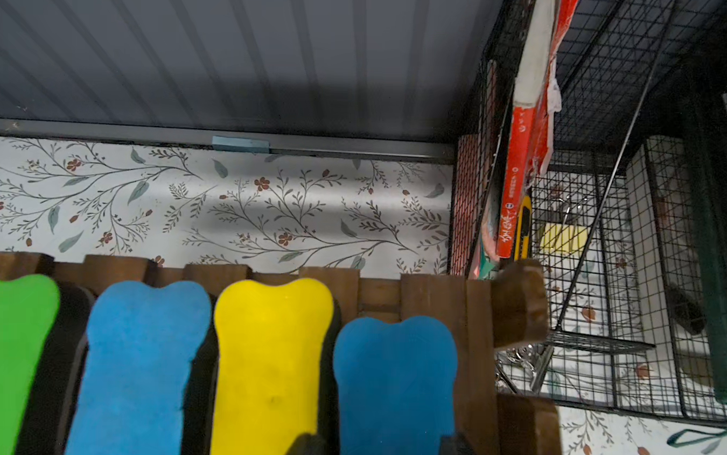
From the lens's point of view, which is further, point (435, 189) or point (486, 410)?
point (435, 189)

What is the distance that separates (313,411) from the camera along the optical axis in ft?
0.34

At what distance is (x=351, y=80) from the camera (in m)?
0.41

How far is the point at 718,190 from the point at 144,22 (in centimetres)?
55.0

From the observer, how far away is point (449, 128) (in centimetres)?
45.7

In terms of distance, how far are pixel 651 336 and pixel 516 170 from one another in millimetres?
251

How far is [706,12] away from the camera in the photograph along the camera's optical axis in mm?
302

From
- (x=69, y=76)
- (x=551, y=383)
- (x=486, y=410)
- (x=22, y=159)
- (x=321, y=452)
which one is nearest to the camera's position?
(x=321, y=452)

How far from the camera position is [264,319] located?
0.12 meters

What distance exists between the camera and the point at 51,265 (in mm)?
150

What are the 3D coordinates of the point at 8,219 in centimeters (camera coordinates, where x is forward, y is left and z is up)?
(46.4, 42.9, 0.7)

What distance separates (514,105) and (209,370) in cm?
21.5

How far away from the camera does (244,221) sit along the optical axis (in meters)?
0.45

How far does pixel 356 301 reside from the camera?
138 millimetres

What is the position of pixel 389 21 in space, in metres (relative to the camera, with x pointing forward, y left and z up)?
(0.338, -0.024, 0.174)

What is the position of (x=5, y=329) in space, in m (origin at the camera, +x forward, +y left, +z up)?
(0.118, 0.111, -0.030)

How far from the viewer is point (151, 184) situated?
1.561 ft

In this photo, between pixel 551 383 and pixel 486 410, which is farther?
pixel 551 383

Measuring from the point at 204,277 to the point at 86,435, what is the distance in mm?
54

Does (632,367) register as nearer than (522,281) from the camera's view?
No

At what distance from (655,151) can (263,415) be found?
497 millimetres

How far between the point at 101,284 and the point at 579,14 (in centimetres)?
39.2

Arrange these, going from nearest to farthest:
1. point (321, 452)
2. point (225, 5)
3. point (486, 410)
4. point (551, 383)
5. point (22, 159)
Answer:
1. point (321, 452)
2. point (486, 410)
3. point (225, 5)
4. point (551, 383)
5. point (22, 159)
